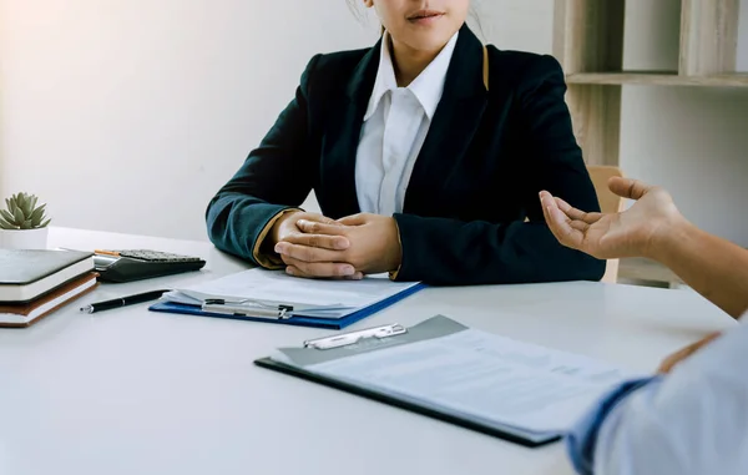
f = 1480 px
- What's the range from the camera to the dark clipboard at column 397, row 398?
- 137 cm
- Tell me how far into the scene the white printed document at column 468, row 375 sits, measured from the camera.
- 140 cm
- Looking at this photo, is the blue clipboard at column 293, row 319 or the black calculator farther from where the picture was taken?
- the black calculator
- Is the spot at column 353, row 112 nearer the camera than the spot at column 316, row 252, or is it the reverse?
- the spot at column 316, row 252
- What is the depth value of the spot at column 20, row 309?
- 164 cm
